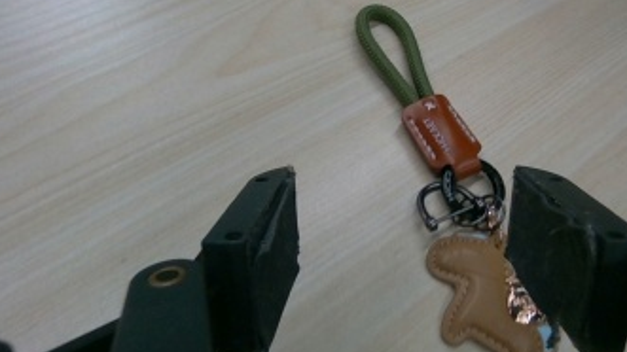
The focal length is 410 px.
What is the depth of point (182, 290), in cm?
6.3
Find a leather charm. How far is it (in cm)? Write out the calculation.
Pixel: (487, 303)
Edge pixels: (439, 334), (507, 300)
Size in the image = √((507 − 439)² + (334 − 300)²) = 76 px
Physical size ≈ 3.0 cm
Depth = focal length × physical size ÷ size in the image = 410 × 3.0 ÷ 76 = 16.2 cm
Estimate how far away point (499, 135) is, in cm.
20.2
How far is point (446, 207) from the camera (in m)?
0.18
